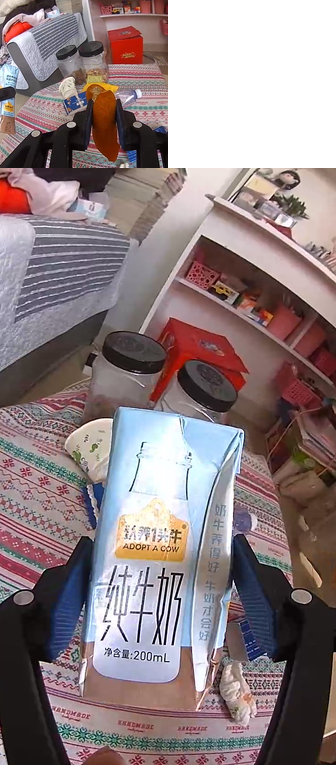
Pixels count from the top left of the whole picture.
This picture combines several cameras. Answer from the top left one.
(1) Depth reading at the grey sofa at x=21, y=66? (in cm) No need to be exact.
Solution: 65 cm
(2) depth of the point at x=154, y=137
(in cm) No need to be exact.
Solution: 6 cm
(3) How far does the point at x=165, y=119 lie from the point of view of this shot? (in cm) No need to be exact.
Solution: 27 cm
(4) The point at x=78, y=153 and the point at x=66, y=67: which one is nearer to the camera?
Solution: The point at x=78, y=153
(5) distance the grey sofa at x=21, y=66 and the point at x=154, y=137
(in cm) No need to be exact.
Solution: 75 cm
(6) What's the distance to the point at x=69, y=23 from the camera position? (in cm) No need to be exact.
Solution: 85 cm
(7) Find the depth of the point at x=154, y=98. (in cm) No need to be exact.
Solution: 35 cm
